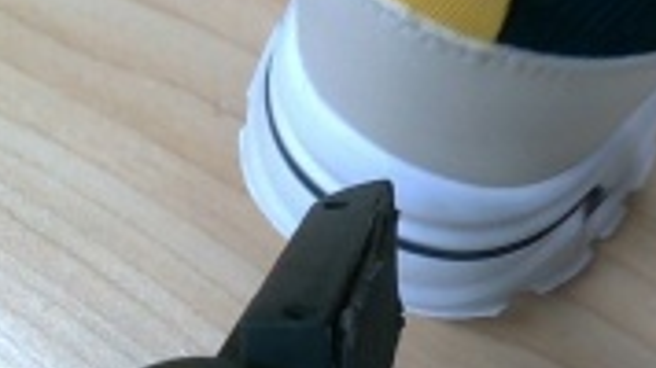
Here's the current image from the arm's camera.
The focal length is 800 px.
Input: Distance of the surface at (241, 244) from the lens (centimeters)? Just the number.
Output: 17.9
Input: Any idea how far the surface at (587, 211) is from the surface at (42, 248) (centimeters)? Just the number.
Output: 11.3
Input: What is the distance between the camera and the surface at (458, 281) (centimeters)? Just the number.
Output: 15.1
Input: distance the surface at (263, 215) and the surface at (458, 281)
(in centimeters) Just the number.
Output: 4.9
Input: Say which is more distant from the camera: the surface at (42, 248) or the surface at (587, 211).
Output: surface at (42, 248)
Input: Give the depth of the surface at (263, 215) relative to the camera. (in centimeters) Just the number.
Output: 17.9
Input: Checking: how far is the surface at (200, 296) from my camera right now (centimeters)? Just the number.
Output: 17.6
